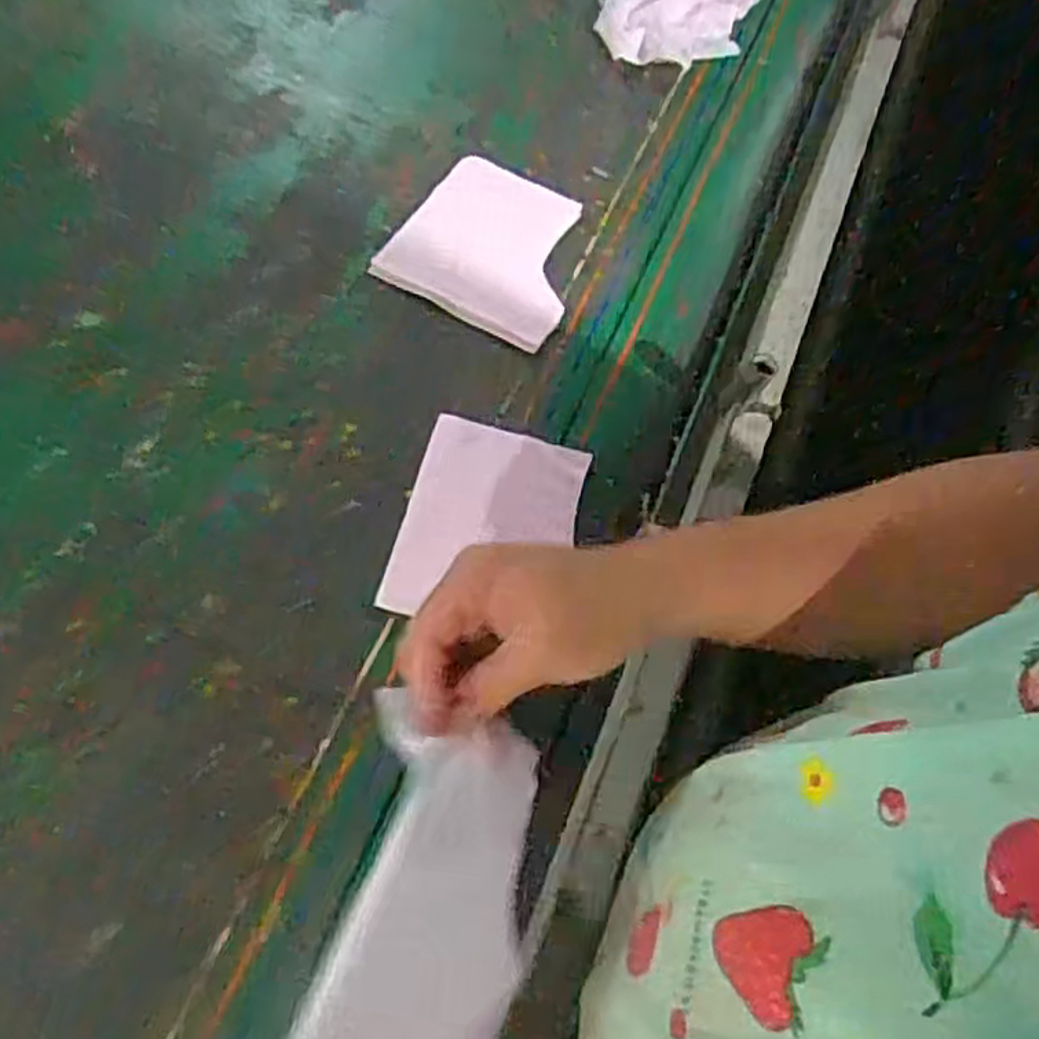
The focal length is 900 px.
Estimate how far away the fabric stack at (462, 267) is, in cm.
71.9
